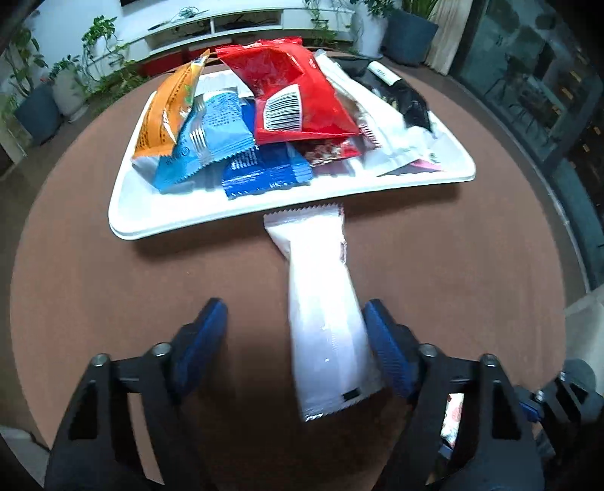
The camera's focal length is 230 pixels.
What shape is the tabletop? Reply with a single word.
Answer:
Round
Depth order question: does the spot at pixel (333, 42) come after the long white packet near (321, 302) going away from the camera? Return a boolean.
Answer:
True
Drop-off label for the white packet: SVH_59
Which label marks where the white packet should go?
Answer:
The white packet should go to the spot labelled SVH_59.
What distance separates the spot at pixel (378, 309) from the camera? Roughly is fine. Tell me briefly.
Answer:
About 110 mm.
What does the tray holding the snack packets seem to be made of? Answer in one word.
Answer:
Plastic
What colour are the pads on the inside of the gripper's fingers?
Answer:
The pads on the gripper's fingers are blue.
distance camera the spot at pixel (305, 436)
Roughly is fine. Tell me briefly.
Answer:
106 mm or so.
